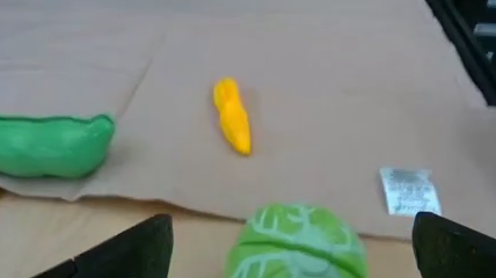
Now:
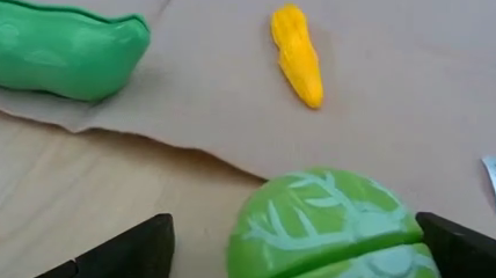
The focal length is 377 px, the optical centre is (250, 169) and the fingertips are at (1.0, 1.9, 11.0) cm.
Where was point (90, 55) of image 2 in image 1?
[75, 146]
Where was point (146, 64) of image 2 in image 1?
[118, 143]
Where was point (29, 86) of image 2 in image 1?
[37, 173]
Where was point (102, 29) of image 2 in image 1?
[80, 128]
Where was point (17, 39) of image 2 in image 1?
[25, 144]
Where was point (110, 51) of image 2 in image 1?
[88, 142]
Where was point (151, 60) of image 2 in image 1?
[122, 140]
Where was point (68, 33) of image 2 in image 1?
[59, 134]
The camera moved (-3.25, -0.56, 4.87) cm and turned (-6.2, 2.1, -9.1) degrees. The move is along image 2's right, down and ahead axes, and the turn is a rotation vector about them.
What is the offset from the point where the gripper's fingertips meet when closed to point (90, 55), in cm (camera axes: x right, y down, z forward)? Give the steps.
Same point in image 1: (75, 146)
Lens distortion: small
With the camera's turn undone = (75, 146) rotated by (6.2, -2.1, 9.1) degrees = (64, 74)
Parallax in x = 64 − 90 = -26 px
Pixels from centre = 64 − 250 = -186 px
Depth = (focal length × move right − pixels from centre × move ahead) ÷ parallax = (377 × (-3.25) − (-186) × 4.87) ÷ (-26) = (-1225.25 − (-905.82)) ÷ (-26) = -319.43 ÷ (-26) = 12.3 cm
Right of the camera = (x − centre x) × depth ÷ focal length = (90 − 250) × 12.3 ÷ 377 = -5.2 cm
Down from the camera = (y − centre y) × depth ÷ focal length = (55 − 169) × 12.3 ÷ 377 = -3.7 cm
Offset = (right, down, depth) − fingertips = (-5.2, -3.7, 12.3) − (1.0, 1.9, 11.0) = (-6.2, -5.6, 1.3) cm
Is that point where the fingertips would close? no
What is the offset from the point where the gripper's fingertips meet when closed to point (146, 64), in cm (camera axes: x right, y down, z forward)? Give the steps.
Same point in image 1: (118, 143)
Lens distortion: small
With the camera's turn undone = (118, 143) rotated by (6.2, -2.1, 9.1) degrees = (109, 79)
Parallax in x = 109 − 146 = -37 px
Pixels from centre = 109 − 250 = -141 px
Depth = (focal length × move right − pixels from centre × move ahead) ÷ parallax = (377 × (-3.25) − (-141) × 4.87) ÷ (-37) = (-1225.25 − (-686.67)) ÷ (-37) = -538.58 ÷ (-37) = 14.6 cm
Right of the camera = (x − centre x) × depth ÷ focal length = (146 − 250) × 14.6 ÷ 377 = -4.0 cm
Down from the camera = (y − centre y) × depth ÷ focal length = (64 − 169) × 14.6 ÷ 377 = -4.1 cm
Offset = (right, down, depth) − fingertips = (-4.0, -4.1, 14.6) − (1.0, 1.9, 11.0) = (-5.0, -6.0, 3.6) cm
Is that point where the fingertips would close? no
